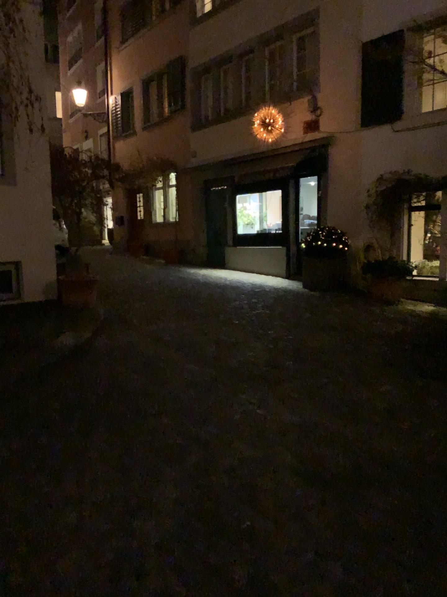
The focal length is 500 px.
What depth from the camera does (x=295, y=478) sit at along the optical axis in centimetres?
259

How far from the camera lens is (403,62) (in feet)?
14.2

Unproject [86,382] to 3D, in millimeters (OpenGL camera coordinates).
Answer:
(-1126, -746, -4090)

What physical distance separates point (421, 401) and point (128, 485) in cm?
230

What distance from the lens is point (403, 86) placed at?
4.52 m

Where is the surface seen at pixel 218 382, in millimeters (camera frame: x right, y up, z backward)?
(-31, -752, -4121)

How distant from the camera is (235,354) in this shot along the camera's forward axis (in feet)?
16.2

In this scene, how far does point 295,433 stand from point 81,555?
5.12 ft

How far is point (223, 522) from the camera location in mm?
2207

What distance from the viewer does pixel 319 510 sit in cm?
230

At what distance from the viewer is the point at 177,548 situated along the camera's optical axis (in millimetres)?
2021

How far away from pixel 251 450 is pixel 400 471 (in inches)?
32.6

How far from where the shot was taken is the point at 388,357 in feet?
15.8

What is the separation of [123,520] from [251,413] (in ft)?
4.68

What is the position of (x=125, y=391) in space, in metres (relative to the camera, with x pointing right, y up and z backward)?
(-0.76, -0.78, -3.89)

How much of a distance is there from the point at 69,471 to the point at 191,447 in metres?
0.69

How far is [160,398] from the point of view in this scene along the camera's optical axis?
375cm
